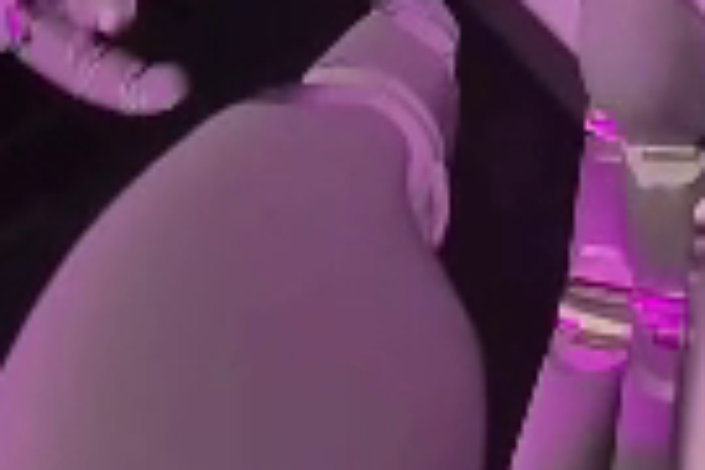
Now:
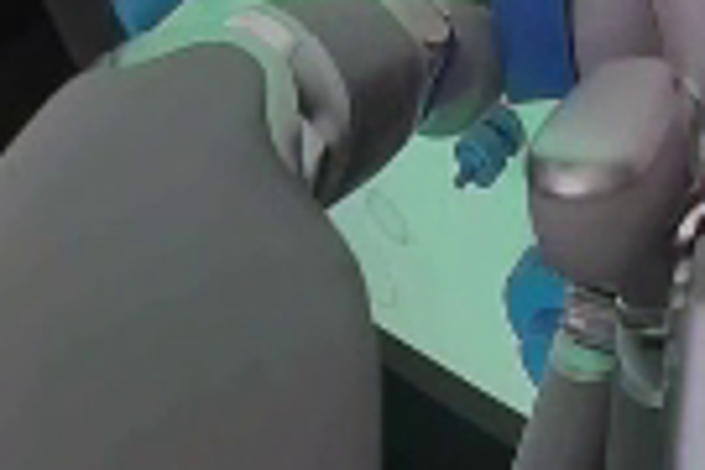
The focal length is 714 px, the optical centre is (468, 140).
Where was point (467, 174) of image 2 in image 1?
out of view
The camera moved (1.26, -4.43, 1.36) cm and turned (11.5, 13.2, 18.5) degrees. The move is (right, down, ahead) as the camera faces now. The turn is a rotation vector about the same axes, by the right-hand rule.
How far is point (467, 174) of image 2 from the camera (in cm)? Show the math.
Same point in image 1: out of view, so can't triangulate
Depth by eye ≈ 18.8 cm
